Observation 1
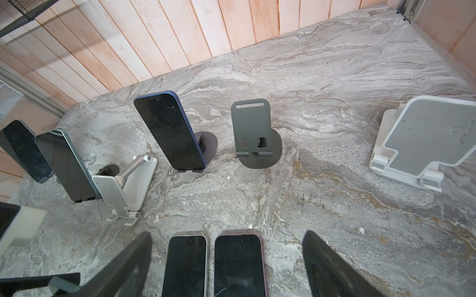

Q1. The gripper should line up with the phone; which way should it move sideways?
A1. left

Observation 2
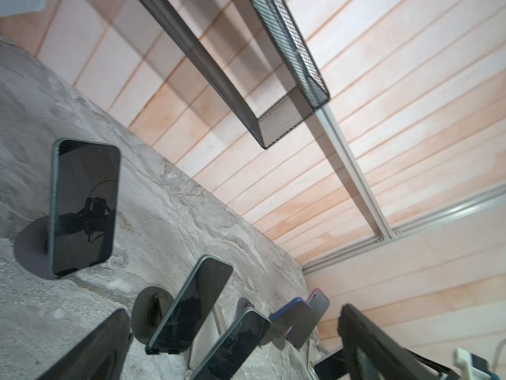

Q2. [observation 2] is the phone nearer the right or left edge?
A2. left

